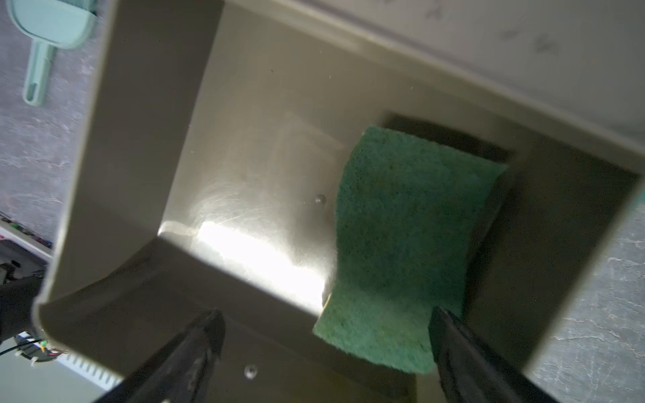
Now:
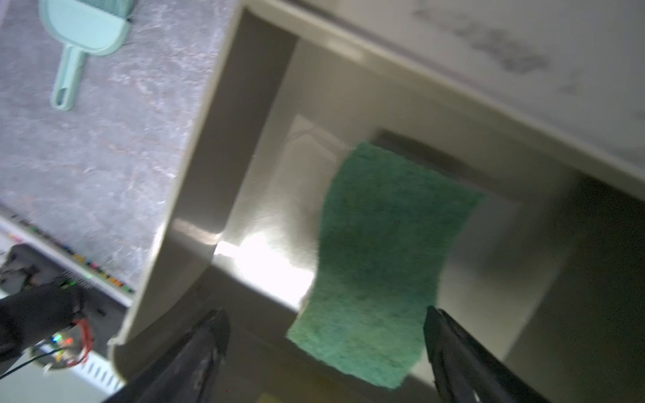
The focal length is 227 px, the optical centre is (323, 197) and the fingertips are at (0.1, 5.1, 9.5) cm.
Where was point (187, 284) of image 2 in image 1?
[128, 253]
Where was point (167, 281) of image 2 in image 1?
[96, 243]
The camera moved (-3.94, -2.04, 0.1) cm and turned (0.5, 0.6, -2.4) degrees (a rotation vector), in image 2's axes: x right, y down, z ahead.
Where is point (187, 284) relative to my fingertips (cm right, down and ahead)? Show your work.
Match in image 1: (128, 253)
Lens distortion: small
Corrected for the turn = (128, 253) rotated by (-0.5, -0.6, 2.4) degrees = (121, 247)
Parallax in x = 121 − 187 = -66 px
Pixels from centre = 121 − 323 = -202 px
Depth = (focal length × move right − pixels from centre × move ahead) ÷ parallax = (227 × (-3.94) − (-202) × 0.1) ÷ (-66) = (-894.38 − (-20.2)) ÷ (-66) = -874.18 ÷ (-66) = 13.2 cm
Right of the camera ≈ -8.0 cm
Down from the camera ≈ 4.8 cm
From the fingertips = (right, down, depth) − fingertips = (-8.0, 4.8, 13.2) − (0.1, 5.1, 9.5) = (-8.1, -0.3, 3.7) cm
Would closing now pinch that exact spot? no
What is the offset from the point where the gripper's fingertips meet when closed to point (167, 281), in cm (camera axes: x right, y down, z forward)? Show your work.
Match in image 1: (96, 243)
Lens distortion: small
Corrected for the turn = (96, 243) rotated by (-0.5, -0.6, 2.4) degrees = (89, 236)
Parallax in x = 89 − 167 = -78 px
Pixels from centre = 89 − 323 = -234 px
Depth = (focal length × move right − pixels from centre × move ahead) ÷ parallax = (227 × (-3.94) − (-234) × 0.1) ÷ (-78) = (-894.38 − (-23.4)) ÷ (-78) = -870.98 ÷ (-78) = 11.2 cm
Right of the camera ≈ -7.7 cm
Down from the camera ≈ 3.9 cm
From the fingertips = (right, down, depth) − fingertips = (-7.7, 3.9, 11.2) − (0.1, 5.1, 9.5) = (-7.8, -1.2, 1.7) cm
Would closing now pinch that exact spot? no
